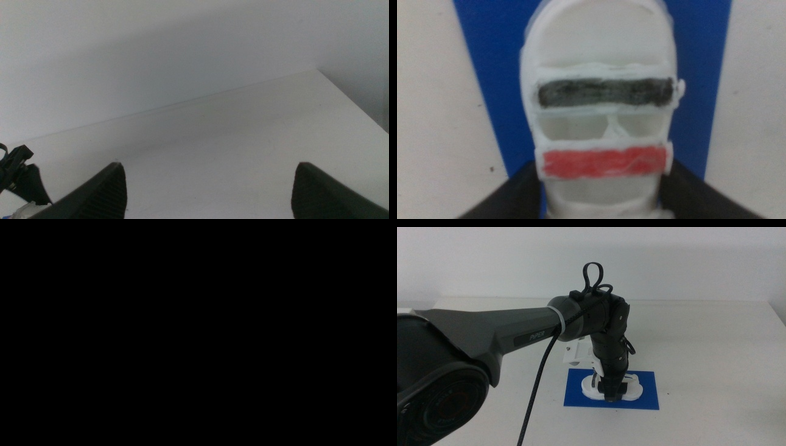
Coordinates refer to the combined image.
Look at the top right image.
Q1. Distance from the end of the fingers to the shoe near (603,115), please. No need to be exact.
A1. about 0.04 m

